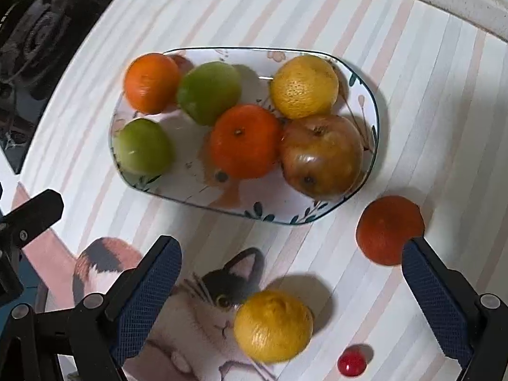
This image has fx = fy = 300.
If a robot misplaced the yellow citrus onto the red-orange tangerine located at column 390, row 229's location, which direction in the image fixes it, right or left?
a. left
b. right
a
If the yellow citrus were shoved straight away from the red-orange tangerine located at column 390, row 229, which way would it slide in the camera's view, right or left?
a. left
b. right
a
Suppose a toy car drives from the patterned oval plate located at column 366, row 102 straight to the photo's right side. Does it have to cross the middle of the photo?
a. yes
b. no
b
